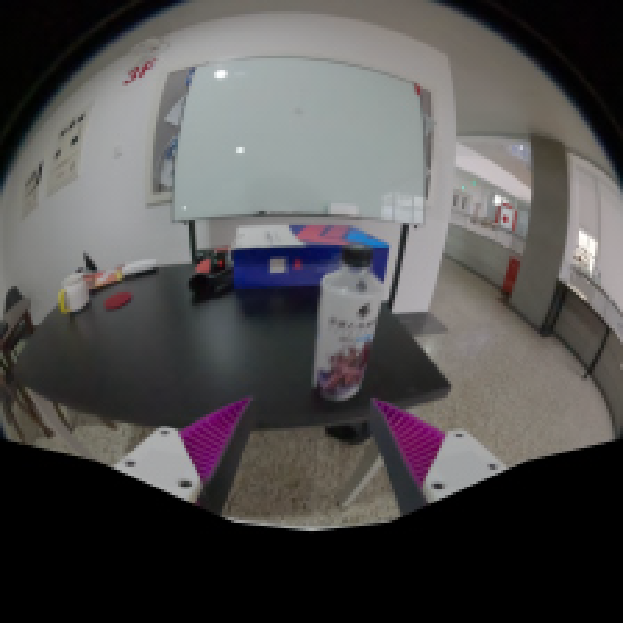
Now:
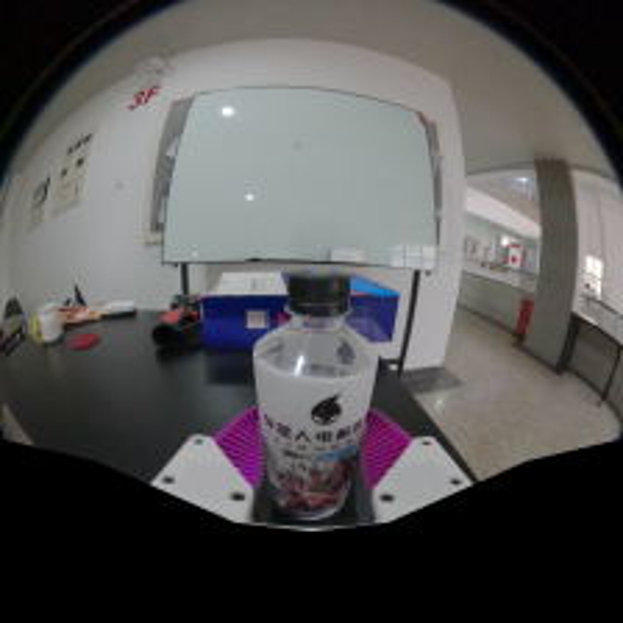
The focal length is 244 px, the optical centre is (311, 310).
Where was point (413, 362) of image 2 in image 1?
[401, 307]
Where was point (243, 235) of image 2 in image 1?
[249, 191]
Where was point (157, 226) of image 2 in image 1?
[159, 187]
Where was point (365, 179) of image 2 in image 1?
[361, 142]
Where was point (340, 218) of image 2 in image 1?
[337, 176]
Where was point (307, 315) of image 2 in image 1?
[350, 266]
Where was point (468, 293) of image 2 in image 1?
[456, 245]
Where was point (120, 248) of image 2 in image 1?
[122, 212]
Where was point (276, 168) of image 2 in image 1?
[279, 131]
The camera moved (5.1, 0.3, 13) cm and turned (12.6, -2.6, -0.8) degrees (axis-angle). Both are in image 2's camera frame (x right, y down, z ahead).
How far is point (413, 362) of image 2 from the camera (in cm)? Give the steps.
In image 1: (401, 307)
Lens distortion: too large to triangulate
Depth by eye ≈ 175.9 cm
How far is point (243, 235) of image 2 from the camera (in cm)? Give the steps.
In image 1: (249, 191)
Lens distortion: too large to triangulate
Depth by eye ≈ 89.5 cm
